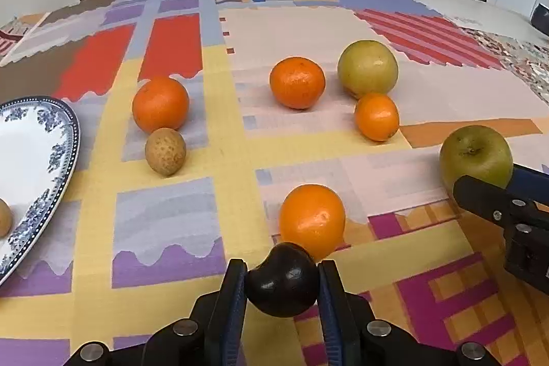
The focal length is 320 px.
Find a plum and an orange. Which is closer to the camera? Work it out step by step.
Plum: pixel (283, 287), depth ≈ 10.6 cm
Orange: pixel (312, 220), depth ≈ 14.0 cm
Comparison: 10.6 < 14.0
Closer: plum
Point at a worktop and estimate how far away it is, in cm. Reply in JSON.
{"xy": [162, 231], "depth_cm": 16.0}
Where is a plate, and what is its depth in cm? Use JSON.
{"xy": [44, 169], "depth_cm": 17.2}
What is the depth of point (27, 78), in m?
0.270
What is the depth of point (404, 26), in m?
0.382
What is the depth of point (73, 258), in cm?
14.4
